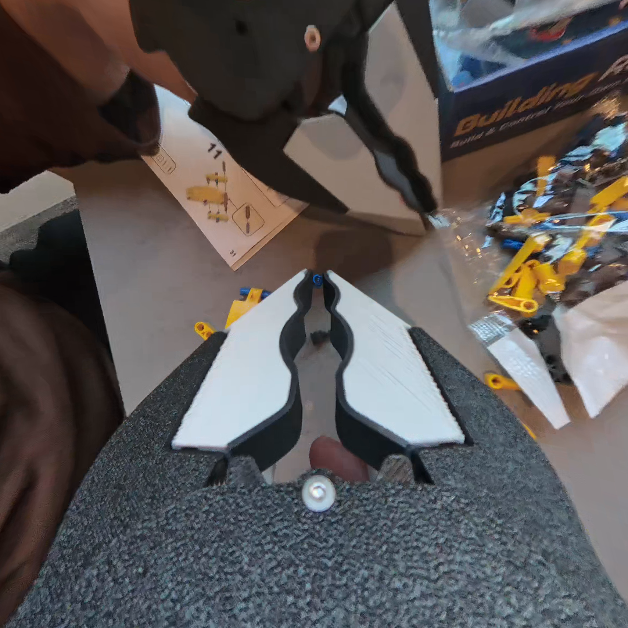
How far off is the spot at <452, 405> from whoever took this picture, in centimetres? 7.2 centimetres
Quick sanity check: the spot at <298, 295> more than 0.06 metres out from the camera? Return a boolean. True
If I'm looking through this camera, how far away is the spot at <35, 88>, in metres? 0.164 metres
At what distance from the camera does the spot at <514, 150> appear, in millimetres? 170 millimetres
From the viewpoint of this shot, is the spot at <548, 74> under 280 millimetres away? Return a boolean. True
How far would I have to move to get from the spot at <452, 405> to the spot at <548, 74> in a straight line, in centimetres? 15.1 centimetres
